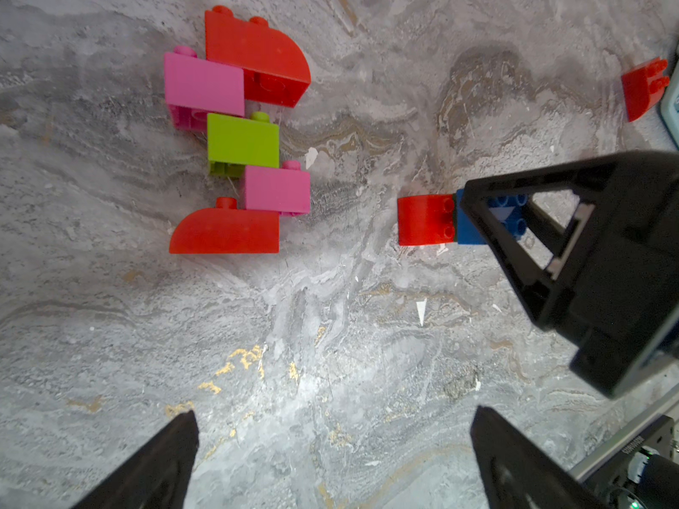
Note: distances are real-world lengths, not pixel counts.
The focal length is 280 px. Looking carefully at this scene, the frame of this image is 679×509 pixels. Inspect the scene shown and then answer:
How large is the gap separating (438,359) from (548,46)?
275 mm

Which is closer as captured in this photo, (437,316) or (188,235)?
(188,235)

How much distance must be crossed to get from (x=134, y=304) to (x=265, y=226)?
0.254ft

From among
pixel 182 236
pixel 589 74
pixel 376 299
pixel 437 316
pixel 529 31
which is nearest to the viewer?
pixel 182 236

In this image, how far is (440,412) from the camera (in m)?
0.230

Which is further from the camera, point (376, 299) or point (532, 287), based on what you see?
point (376, 299)

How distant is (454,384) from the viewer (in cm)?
23.5

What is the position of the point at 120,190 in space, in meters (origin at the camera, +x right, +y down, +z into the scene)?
(-0.107, -0.029, 0.138)

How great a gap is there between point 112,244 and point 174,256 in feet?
0.089

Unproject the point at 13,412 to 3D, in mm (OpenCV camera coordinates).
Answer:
(-148, 67, 125)

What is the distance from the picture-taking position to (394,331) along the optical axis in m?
0.208

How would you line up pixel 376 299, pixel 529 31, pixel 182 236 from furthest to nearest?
pixel 529 31, pixel 376 299, pixel 182 236

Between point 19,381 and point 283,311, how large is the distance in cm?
12.3

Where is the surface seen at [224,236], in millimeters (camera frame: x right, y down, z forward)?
(-52, -8, 129)

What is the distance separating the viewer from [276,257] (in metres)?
0.170

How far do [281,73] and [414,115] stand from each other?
0.106 meters

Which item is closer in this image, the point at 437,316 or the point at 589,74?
the point at 437,316

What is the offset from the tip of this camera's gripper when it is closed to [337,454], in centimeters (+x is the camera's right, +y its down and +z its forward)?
(0.0, 7.6, 10.0)

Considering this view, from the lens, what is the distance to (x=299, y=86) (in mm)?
146

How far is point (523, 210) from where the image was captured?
0.162 m

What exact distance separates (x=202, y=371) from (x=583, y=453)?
42.2 cm

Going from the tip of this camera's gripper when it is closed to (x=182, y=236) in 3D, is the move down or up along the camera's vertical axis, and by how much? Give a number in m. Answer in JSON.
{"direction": "up", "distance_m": 0.060}

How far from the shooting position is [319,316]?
18.3cm

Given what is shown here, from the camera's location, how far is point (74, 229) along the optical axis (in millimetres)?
131

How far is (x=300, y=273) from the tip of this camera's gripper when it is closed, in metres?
0.095

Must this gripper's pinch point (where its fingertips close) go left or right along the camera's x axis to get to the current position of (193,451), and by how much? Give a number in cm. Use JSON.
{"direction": "left", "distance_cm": 4.6}

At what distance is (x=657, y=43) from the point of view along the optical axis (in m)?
0.334
